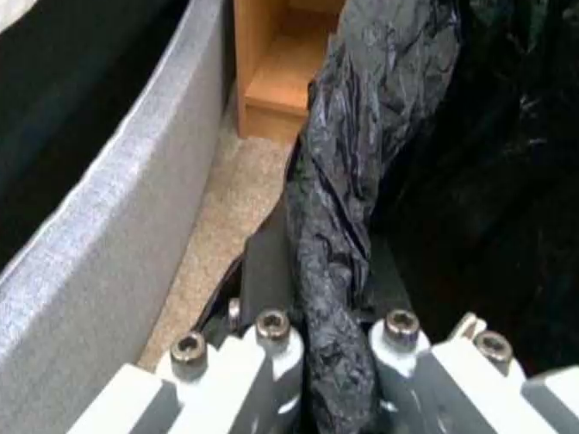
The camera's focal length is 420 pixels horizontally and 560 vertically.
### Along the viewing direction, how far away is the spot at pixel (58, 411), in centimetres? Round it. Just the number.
37

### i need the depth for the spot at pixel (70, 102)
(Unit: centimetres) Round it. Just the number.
41

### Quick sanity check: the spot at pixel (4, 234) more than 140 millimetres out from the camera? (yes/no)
yes

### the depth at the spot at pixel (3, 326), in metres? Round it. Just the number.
0.32

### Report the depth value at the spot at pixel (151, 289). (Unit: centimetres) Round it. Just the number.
50

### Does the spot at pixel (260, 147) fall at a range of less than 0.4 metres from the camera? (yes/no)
no

